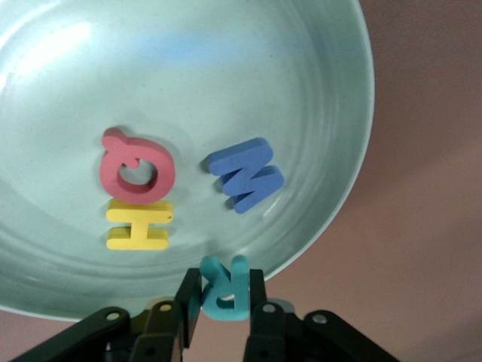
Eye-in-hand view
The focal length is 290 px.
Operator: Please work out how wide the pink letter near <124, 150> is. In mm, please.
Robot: 32 mm.
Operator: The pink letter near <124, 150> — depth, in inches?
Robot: 5 in.
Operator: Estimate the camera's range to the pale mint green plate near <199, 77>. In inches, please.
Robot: 5 in.
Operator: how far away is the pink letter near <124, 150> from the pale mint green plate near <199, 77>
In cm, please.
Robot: 4 cm.
